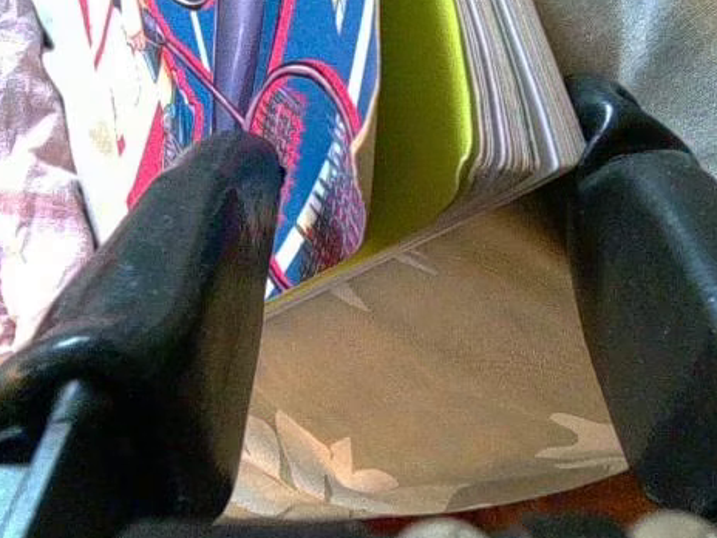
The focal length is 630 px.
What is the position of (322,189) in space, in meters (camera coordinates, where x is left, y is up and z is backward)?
(0.006, 0.013, -0.100)

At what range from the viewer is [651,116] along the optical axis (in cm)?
7.7

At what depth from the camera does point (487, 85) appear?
0.076 meters

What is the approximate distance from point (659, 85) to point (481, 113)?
28mm

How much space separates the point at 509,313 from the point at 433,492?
8.2 cm

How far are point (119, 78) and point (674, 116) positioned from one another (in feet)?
0.557

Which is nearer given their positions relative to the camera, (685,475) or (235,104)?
(685,475)

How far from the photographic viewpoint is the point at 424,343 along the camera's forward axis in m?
0.136

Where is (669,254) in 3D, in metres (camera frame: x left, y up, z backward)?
(-0.031, 0.001, -0.059)

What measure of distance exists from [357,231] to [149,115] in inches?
4.31

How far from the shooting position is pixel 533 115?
0.080 metres

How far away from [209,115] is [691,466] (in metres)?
0.116

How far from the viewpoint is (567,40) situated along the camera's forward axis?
89 millimetres

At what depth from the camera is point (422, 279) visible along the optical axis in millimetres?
121

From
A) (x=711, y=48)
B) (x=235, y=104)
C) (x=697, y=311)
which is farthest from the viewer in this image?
(x=235, y=104)

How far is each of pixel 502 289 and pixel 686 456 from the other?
5.5 centimetres

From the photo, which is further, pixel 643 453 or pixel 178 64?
pixel 178 64

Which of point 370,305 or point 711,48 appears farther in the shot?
point 370,305

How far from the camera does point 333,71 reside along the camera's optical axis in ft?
0.292

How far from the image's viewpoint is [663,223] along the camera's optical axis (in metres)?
0.061

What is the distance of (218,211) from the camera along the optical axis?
2.62 inches

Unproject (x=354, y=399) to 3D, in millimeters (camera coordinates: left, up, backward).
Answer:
(1, -34, -166)

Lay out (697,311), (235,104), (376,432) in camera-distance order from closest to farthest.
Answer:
(697,311)
(235,104)
(376,432)
